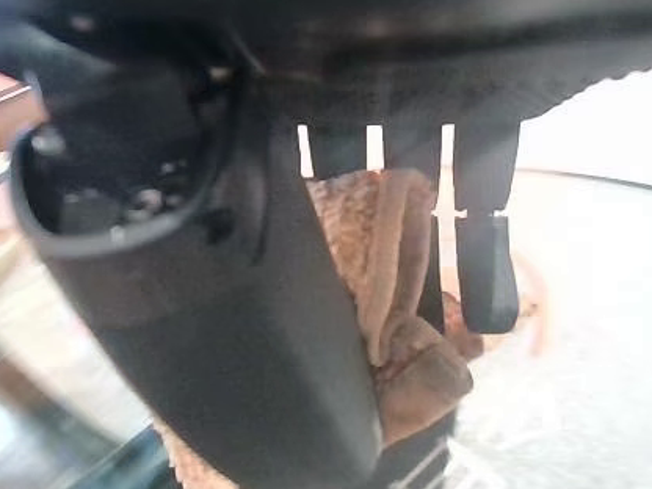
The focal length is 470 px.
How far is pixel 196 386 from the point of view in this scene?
8.0 cm

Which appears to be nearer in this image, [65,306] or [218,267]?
[218,267]

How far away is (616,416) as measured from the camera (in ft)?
0.550

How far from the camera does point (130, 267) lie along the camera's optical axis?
2.62 inches

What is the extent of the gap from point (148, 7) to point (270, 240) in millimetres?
34

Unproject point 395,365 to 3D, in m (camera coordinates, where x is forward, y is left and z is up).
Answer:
(0.108, -0.016, -0.028)

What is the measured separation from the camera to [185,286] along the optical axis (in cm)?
7.1

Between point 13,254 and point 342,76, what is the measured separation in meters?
0.416

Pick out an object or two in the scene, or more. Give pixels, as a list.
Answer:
- cloth (405, 337)

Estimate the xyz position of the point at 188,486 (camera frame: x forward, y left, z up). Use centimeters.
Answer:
(11.7, 3.3, -5.9)

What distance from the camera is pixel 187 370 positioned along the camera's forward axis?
78mm

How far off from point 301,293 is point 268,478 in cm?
4.4

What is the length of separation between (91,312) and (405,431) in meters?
0.073

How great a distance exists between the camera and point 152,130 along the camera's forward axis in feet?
0.218

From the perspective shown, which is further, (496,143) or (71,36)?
(496,143)

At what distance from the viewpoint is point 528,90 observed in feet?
0.207

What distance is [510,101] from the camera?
0.066 metres

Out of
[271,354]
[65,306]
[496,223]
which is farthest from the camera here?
[65,306]
